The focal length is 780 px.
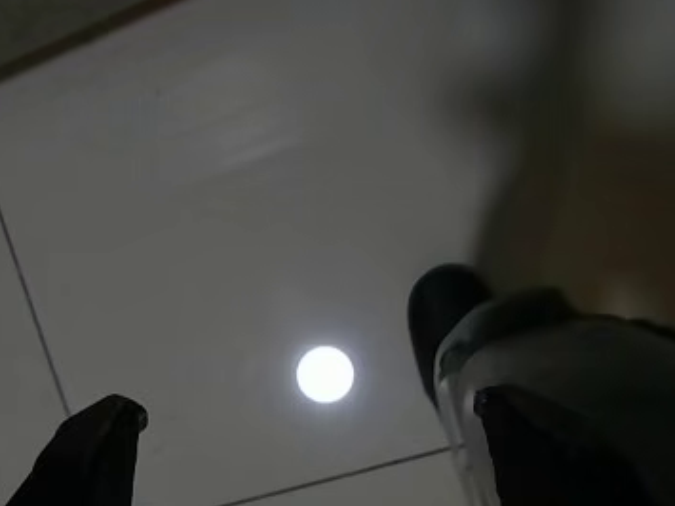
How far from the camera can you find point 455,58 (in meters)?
0.61

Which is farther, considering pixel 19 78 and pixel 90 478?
pixel 19 78

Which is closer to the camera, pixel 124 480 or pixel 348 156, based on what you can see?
pixel 124 480

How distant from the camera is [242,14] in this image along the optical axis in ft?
2.05

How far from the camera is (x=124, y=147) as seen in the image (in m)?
0.64

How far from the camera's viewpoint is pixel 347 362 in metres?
0.64

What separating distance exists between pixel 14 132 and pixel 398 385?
1.286 ft

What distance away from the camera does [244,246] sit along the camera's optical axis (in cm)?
64.2

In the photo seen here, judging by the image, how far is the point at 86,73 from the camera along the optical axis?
64.2cm

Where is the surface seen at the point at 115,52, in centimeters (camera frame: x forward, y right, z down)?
(63.8, -18.4, -16.6)

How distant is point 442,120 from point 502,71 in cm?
5.6

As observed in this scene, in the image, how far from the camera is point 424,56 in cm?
61.3

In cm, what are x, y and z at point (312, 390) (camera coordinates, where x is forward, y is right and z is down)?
(64.5, -2.1, 11.5)

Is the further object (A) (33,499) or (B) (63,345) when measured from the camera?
(B) (63,345)

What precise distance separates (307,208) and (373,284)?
0.08 m

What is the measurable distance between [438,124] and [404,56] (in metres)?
0.06

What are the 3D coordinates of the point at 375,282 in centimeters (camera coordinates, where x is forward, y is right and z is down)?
(63.1, 2.9, 2.4)

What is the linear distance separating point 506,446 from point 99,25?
612 millimetres

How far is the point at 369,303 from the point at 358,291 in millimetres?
13

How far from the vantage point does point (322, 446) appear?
25.43 inches

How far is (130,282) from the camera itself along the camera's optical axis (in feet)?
2.14
